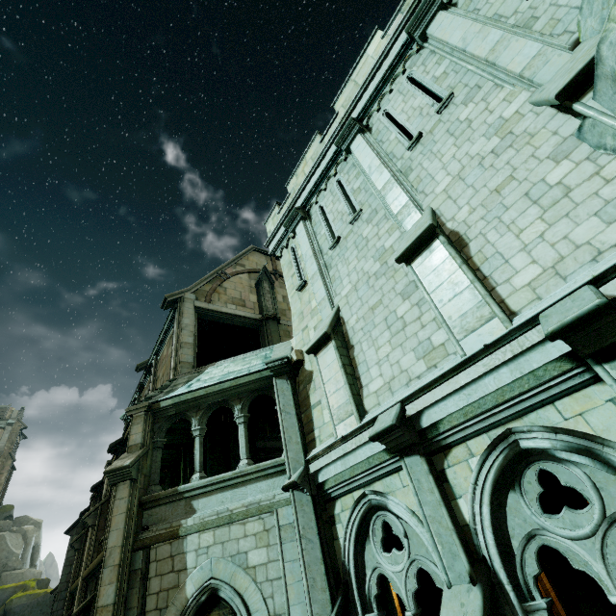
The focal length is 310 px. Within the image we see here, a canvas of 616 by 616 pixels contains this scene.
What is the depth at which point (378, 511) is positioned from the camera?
6176mm

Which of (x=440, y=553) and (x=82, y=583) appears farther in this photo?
(x=82, y=583)

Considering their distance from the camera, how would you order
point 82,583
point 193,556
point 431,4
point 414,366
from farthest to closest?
1. point 82,583
2. point 431,4
3. point 193,556
4. point 414,366

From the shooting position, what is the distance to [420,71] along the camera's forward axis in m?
8.12

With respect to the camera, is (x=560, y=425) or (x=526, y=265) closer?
(x=560, y=425)

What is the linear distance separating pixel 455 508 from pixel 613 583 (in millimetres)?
1741

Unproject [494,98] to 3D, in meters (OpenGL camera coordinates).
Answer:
(3.65, 4.10, -6.04)

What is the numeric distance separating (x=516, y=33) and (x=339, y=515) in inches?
408

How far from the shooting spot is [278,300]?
714 inches

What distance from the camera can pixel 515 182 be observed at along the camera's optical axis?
5.18 m

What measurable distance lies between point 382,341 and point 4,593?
1990 inches

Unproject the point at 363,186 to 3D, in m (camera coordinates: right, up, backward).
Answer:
(1.64, 3.60, -9.10)

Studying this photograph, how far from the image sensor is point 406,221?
7.04 meters

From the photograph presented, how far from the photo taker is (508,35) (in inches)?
231

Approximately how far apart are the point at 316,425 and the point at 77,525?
64.1ft

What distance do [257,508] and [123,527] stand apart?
10.8 feet

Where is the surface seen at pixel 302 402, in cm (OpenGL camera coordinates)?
(-15, -272, -884)

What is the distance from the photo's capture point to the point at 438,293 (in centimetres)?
543

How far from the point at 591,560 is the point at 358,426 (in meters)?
3.55

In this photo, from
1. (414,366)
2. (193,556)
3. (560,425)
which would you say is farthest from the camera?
(193,556)

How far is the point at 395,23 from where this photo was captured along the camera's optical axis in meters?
9.20

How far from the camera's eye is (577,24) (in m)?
4.88

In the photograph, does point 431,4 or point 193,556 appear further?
point 431,4
